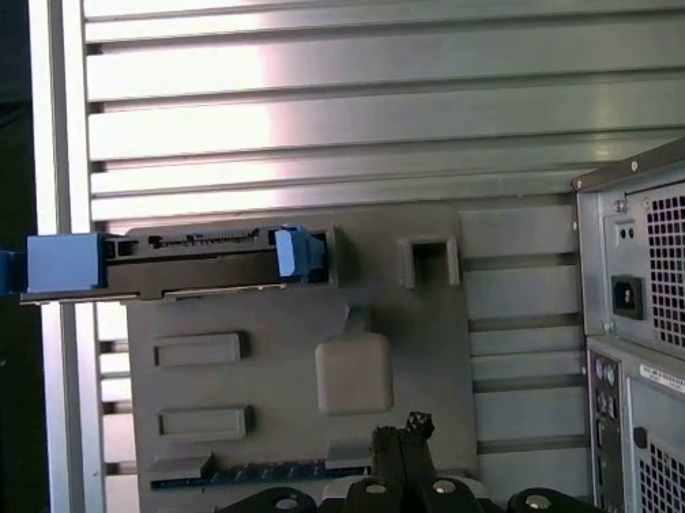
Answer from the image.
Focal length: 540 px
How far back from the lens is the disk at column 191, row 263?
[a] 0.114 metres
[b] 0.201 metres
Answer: [b] 0.201 metres
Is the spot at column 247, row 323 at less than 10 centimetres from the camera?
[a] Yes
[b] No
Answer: [b] No
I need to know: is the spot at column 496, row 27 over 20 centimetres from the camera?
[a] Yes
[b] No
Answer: [a] Yes
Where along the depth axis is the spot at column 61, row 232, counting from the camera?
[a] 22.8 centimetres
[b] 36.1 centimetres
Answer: [b] 36.1 centimetres
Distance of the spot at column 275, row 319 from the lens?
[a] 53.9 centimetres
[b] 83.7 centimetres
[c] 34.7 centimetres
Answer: [c] 34.7 centimetres
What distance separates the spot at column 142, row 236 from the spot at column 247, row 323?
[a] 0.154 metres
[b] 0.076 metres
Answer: [a] 0.154 metres
